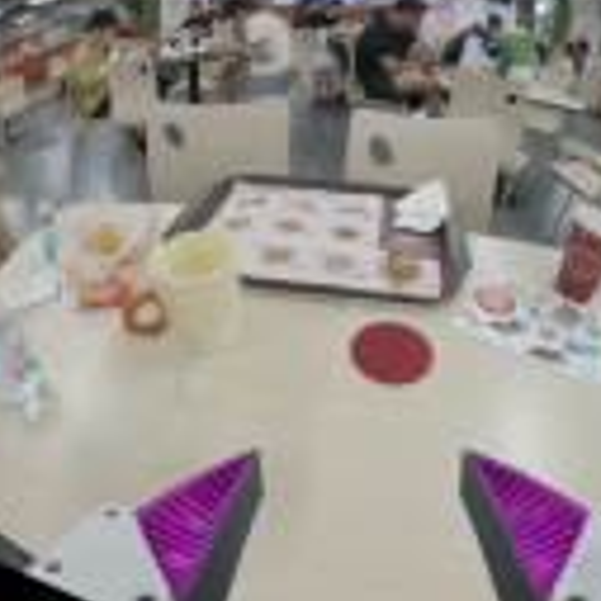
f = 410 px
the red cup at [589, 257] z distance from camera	44.7 cm
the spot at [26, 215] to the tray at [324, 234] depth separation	187.6 cm
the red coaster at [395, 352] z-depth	44.3 cm
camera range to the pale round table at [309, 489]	32.7 cm
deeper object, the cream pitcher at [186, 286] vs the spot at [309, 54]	The spot at [309, 54]
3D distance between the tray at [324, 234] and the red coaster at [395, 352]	23.4 cm
